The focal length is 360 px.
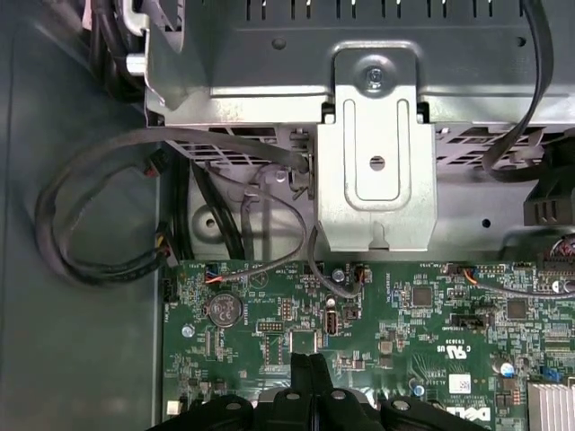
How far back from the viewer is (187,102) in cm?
15.0

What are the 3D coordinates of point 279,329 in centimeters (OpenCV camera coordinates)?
(-0.5, 6.8, 22.2)

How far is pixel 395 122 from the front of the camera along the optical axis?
0.475ft

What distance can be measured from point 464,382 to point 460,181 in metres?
0.128

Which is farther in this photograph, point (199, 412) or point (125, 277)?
point (125, 277)

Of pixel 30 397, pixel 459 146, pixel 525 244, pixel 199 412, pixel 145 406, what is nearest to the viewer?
pixel 199 412

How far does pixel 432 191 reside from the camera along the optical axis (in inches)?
5.61

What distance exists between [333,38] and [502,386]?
0.221 meters

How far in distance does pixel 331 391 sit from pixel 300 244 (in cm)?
10.9

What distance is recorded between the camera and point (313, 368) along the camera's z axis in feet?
0.444

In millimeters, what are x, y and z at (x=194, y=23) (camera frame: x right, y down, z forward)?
(-34, -72, 130)

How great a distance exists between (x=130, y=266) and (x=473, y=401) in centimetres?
21.4

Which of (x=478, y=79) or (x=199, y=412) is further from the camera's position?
(x=478, y=79)

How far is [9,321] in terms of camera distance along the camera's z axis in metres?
0.108

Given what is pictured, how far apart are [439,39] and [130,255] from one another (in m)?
0.178

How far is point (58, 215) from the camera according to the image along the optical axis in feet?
0.402

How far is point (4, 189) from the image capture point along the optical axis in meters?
0.108

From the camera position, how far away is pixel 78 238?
141 millimetres

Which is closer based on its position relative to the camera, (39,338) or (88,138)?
(39,338)

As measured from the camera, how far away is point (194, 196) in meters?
0.246

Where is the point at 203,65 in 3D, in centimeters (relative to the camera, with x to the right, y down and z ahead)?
(-3.4, -6.2, 14.1)

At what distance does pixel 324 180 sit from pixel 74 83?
10.7cm

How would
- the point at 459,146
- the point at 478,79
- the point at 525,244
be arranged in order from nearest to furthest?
the point at 478,79 → the point at 459,146 → the point at 525,244
